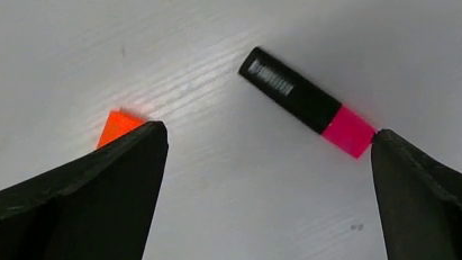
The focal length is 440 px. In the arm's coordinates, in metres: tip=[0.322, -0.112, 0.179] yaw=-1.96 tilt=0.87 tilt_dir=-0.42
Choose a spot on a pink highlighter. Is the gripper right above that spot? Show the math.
Pink highlighter: at (298, 95)
Going straight down, the gripper lands at: (269, 106)
Gap right in the image ≈ 0.019 m
Gap up in the image ≈ 0.009 m
Image right, in the arm's axes = (cos(yaw), sin(yaw)) = (cos(-1.96), sin(-1.96)) = (-0.379, -0.925)
Image up, in the arm's axes = (-sin(yaw), cos(yaw)) = (0.925, -0.379)
Move = gap right × image right + gap up × image up = 0.019 × (-0.379, -0.925) + 0.009 × (0.925, -0.379) = (0.001, -0.021) m
Goal = tip + move = (0.322, -0.112) + (0.001, -0.021) = (0.323, -0.133) m
Distance to move = √(0.001² + (-0.021)²) = 0.021 m
Lined up (within 0.02 m)? 0.021 ≥ 0.02, so no
